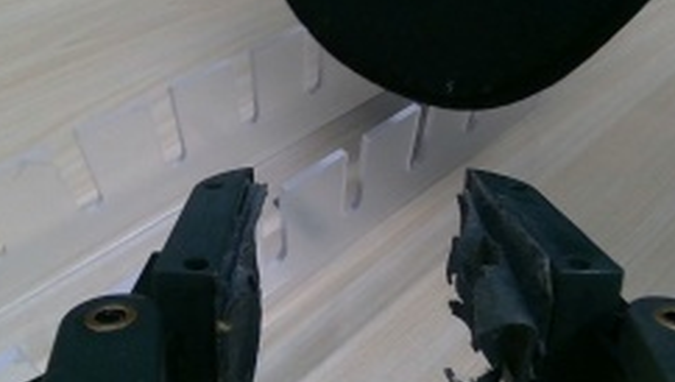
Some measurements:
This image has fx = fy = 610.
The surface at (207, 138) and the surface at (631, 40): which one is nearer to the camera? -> the surface at (207, 138)
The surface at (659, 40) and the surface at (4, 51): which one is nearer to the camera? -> the surface at (4, 51)
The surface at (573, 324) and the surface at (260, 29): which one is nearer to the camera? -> the surface at (573, 324)
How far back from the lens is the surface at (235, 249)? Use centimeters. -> 8.5 cm
